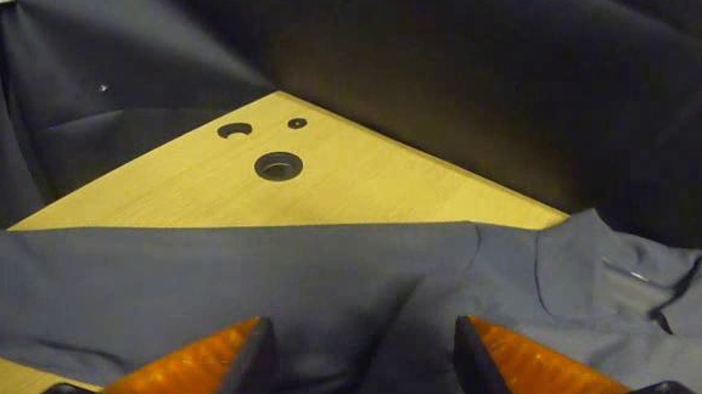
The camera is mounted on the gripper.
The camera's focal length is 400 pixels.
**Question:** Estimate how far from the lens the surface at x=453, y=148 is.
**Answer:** approximately 16.9 inches

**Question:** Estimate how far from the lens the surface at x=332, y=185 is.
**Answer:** approximately 16.4 inches

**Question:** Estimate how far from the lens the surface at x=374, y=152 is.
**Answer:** approximately 18.3 inches

